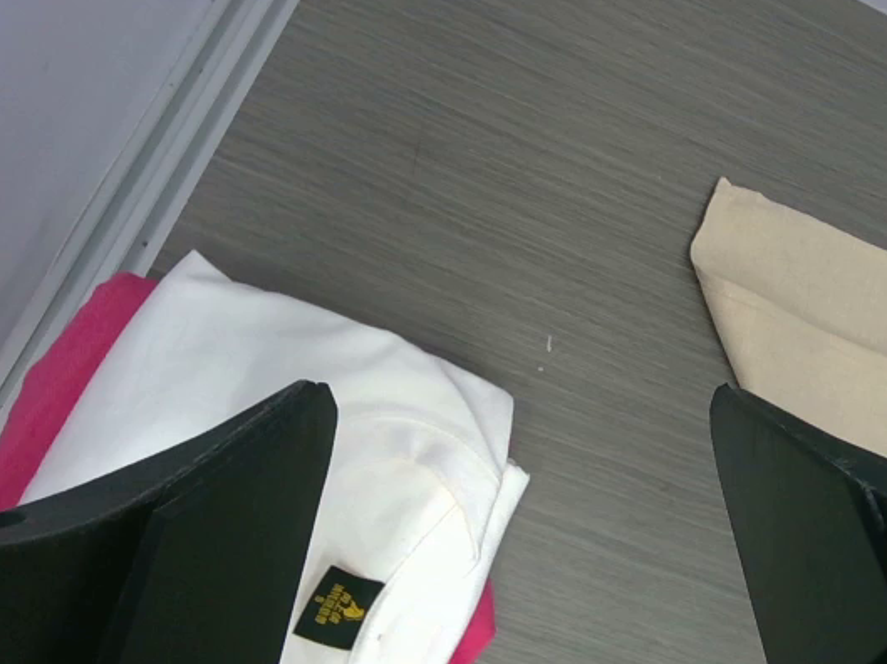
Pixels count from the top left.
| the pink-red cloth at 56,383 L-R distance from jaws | left by 24.5 centimetres |
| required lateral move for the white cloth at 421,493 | left |
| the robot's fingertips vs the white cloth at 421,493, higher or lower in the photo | higher |
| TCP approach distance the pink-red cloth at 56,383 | 11.1 centimetres |
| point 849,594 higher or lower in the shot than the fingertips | lower |
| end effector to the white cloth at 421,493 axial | 7.0 centimetres |
